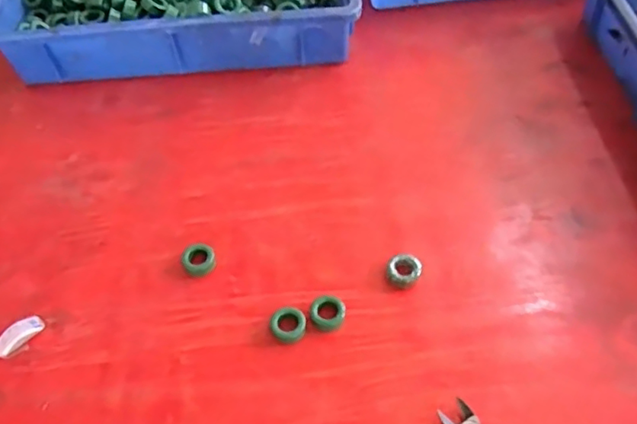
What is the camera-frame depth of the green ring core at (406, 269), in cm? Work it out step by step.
Edges: (385, 271), (422, 271)
Real size across the view ≈ 3.4 cm
Apparent size = 422 - 385 = 37 px
Focal length ≈ 570 px
Distance from the camera = focal length · real size / apparent size = 570 · 3.4 / 37 = 52.4 cm
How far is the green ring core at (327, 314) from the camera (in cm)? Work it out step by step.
Edges: (327, 295), (327, 332)
Real size across the view ≈ 3.3 cm
Apparent size = 332 - 295 = 37 px
Distance from the camera = focal length · real size / apparent size = 570 · 3.3 / 37 = 50.8 cm
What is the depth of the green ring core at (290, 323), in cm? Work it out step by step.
Edges: (268, 325), (306, 325)
Real size across the view ≈ 3.3 cm
Apparent size = 306 - 268 = 38 px
Distance from the camera = focal length · real size / apparent size = 570 · 3.3 / 38 = 49.5 cm
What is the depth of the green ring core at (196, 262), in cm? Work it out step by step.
Edges: (180, 260), (215, 260)
Real size across the view ≈ 3.3 cm
Apparent size = 215 - 180 = 35 px
Distance from the camera = focal length · real size / apparent size = 570 · 3.3 / 35 = 53.7 cm
